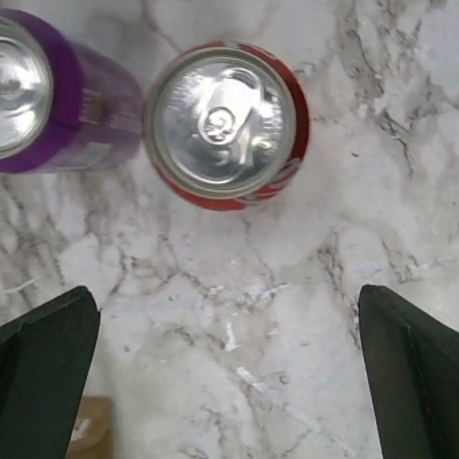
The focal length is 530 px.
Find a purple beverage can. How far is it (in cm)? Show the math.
Position in the image: (23, 99)
Endpoints: (30, 14), (30, 171)
Apparent size = 171 − 14 = 157 px
True size ≈ 6.0 cm
Depth = focal length × true size / apparent size = 530 × 6.0 / 157 = 20.3 cm
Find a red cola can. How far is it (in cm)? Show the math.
Position in the image: (228, 115)
Endpoints: (198, 47), (255, 203)
Apparent size = √((255 − 198)² + (203 − 47)²) = 166 px
True size ≈ 6.0 cm
Depth = focal length × true size / apparent size = 530 × 6.0 / 166 = 19.2 cm
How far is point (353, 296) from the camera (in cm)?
30.8
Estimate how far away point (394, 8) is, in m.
0.286
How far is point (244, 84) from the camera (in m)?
0.187
